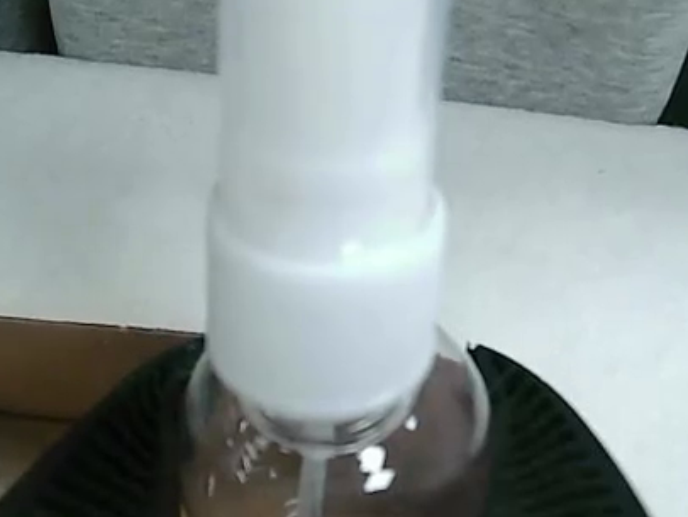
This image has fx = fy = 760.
Seen from the camera, the spot at pixel 273,383 lies at a depth of 9.7 cm.
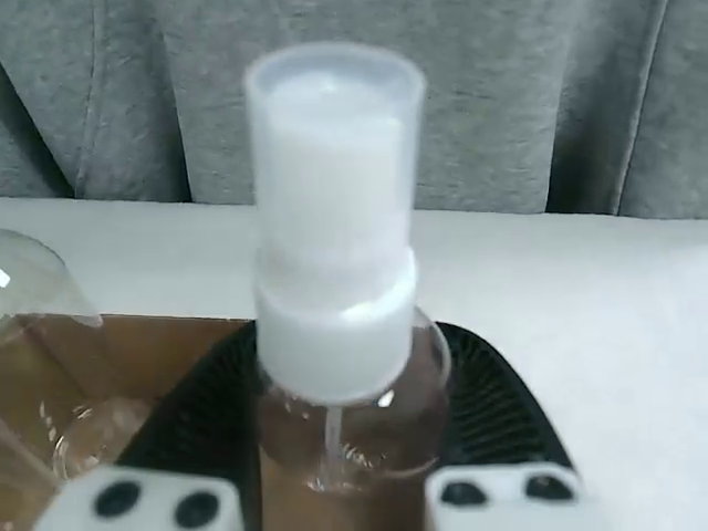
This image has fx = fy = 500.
Seen from the camera, the spot at pixel 135,451 lies at a depth of 8.3 cm.
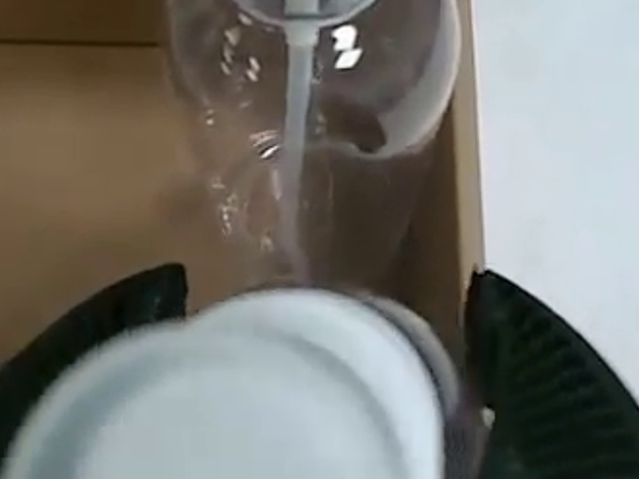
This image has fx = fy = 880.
Seen from the camera, the corner bottle at 300,4 lies at a depth of 9.4 cm.
